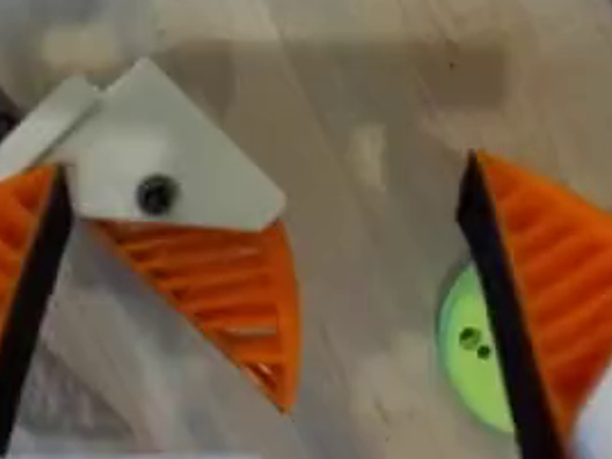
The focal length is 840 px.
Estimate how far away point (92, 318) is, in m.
0.383
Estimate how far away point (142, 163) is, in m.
0.198
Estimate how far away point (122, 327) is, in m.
0.384
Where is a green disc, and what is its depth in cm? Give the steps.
Position in the image: (464, 332)
Edges: (452, 283), (484, 423)
Span in pixels = √((484 - 452)² + (423 - 283)²) = 144 px
True span ≈ 6.4 cm
Distance from the camera = focal length × true span / span in pixels = 840 × 6.4 / 144 = 37.3 cm
